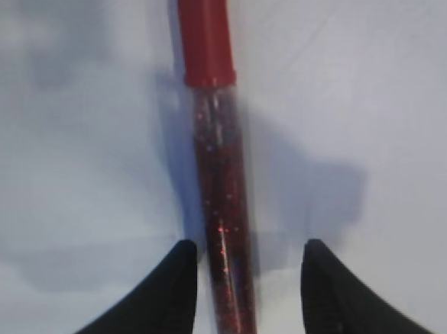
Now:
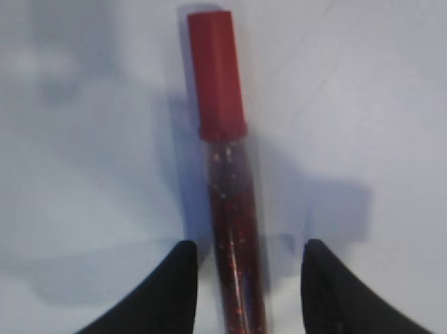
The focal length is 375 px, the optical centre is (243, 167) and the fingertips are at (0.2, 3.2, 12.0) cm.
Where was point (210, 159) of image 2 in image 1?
[196, 108]
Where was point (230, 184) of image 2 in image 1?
[217, 135]
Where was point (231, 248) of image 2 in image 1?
[218, 204]
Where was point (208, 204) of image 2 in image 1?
[195, 165]
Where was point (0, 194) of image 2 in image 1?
out of view
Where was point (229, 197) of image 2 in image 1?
[216, 149]
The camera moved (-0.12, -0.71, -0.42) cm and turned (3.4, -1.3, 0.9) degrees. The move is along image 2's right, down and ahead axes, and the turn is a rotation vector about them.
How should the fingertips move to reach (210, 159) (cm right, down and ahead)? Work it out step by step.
Same point in image 1: (196, 108)
Lens distortion: small
Without the rotation = (196, 108) rotated by (-3.4, 1.3, -0.9) degrees = (204, 131)
Disparity in y = 131 - 159 = -28 px
Pixels from centre = 131 - 167 = -36 px
Depth = (focal length * move down - pixels from centre * move ahead) / disparity = (375 * (-0.71) - (-36) * (-0.42)) / (-28) = (-266.25 - 15.12) / (-28) = -281.37 / (-28) = 10.0 cm
Right of the camera = (x - centre x) * depth / focal length = (210 - 243) * 10.0 / 375 = -0.9 cm
Down from the camera = (y - centre y) * depth / focal length = (159 - 167) * 10.0 / 375 = -0.2 cm
From the fingertips = (right, down, depth) - fingertips = (-0.9, -0.2, 10.0) - (0.2, 3.2, 12.0) = (-1.1, -3.4, -2.0) cm
Between the fingers? no
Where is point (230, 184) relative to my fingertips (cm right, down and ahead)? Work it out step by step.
Same point in image 1: (217, 135)
Lens distortion: small
Without the rotation = (217, 135) rotated by (-3.4, 1.3, -0.9) degrees = (225, 158)
Disparity in y = 158 - 184 = -26 px
Pixels from centre = 158 - 167 = -9 px
Depth = (focal length * move down - pixels from centre * move ahead) / disparity = (375 * (-0.71) - (-9) * (-0.42)) / (-26) = (-266.25 - 3.78) / (-26) = -270.03 / (-26) = 10.4 cm
Right of the camera = (x - centre x) * depth / focal length = (230 - 243) * 10.4 / 375 = -0.4 cm
Down from the camera = (y - centre y) * depth / focal length = (184 - 167) * 10.4 / 375 = 0.5 cm
From the fingertips = (right, down, depth) - fingertips = (-0.4, 0.5, 10.4) - (0.2, 3.2, 12.0) = (-0.6, -2.7, -1.6) cm
Between the fingers? no
